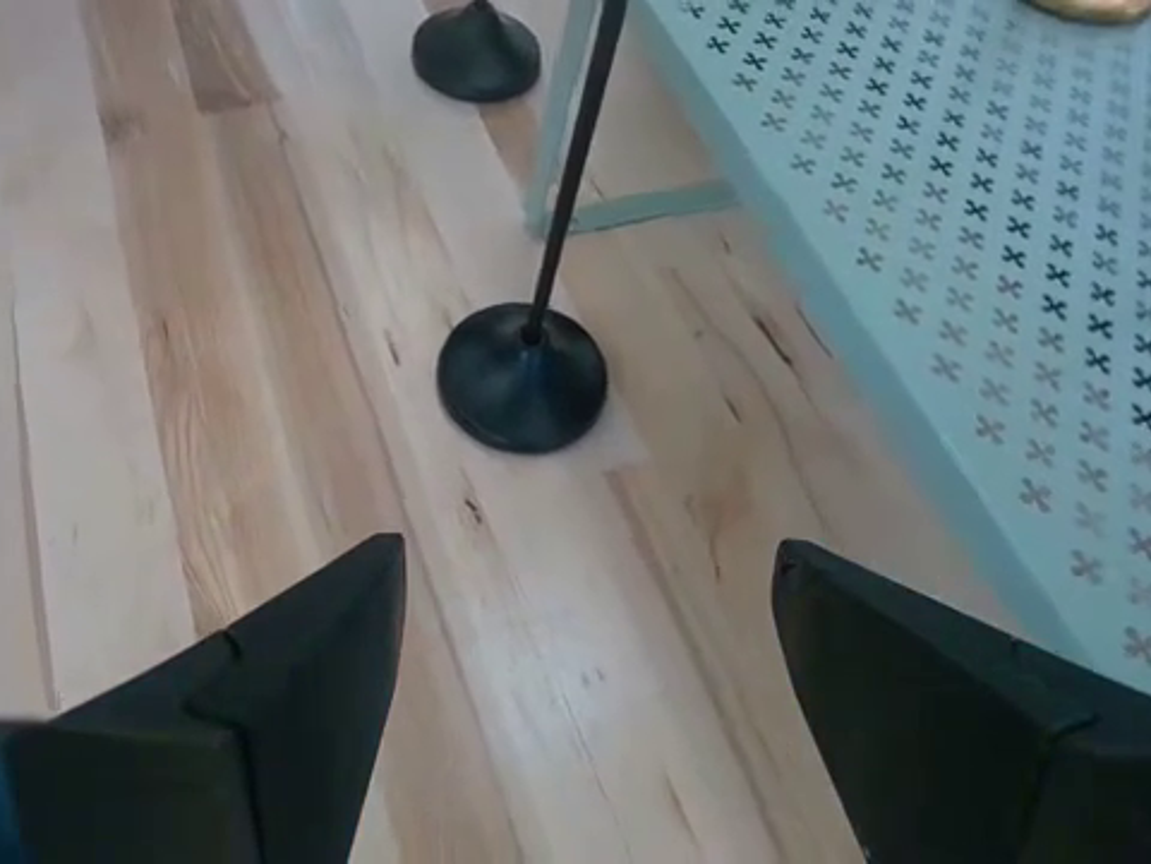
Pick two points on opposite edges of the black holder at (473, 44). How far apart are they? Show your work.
Physical size ~ 6.4 cm
Edge pixels: (413, 51), (538, 51)
Apparent size = 538 - 413 = 125 px
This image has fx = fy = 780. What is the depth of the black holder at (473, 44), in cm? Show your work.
Depth = focal length * physical size / apparent size = 780 * 6.4 / 125 = 39.9 cm
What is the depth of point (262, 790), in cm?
6.2
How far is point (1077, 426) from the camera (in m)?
0.166
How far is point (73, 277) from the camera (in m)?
0.313
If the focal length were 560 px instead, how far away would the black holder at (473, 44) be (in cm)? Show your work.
Depth = focal length * physical size / apparent size = 560 * 6.4 / 125 = 28.7 cm
